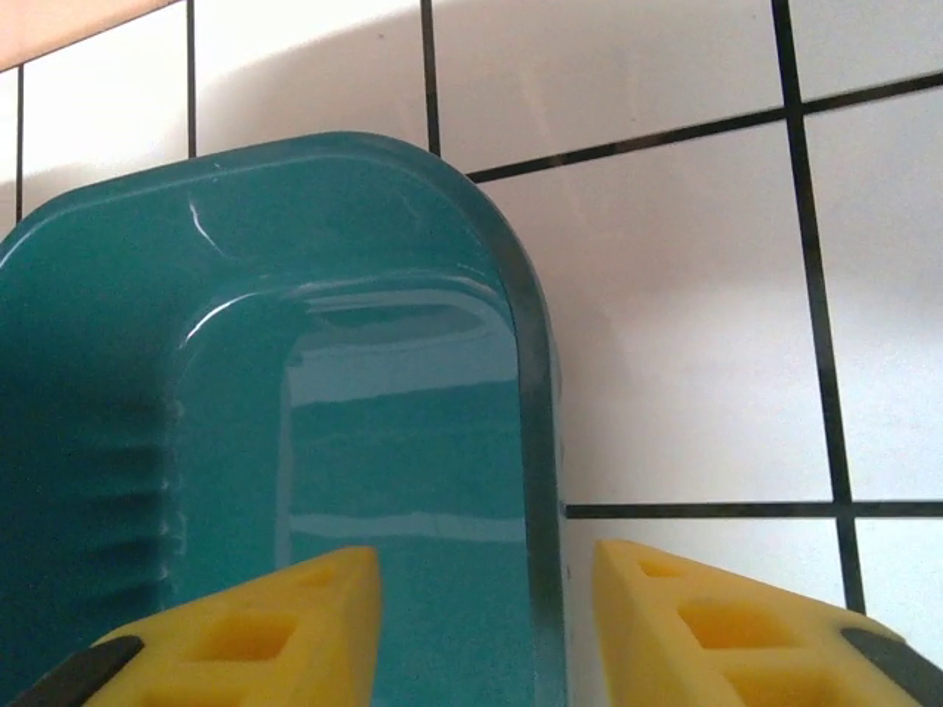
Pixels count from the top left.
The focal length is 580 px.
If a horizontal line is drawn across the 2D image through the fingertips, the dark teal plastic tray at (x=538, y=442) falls above it.
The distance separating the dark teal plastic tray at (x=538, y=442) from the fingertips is 0.023 m.
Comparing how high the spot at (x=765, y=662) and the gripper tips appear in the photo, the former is lower.
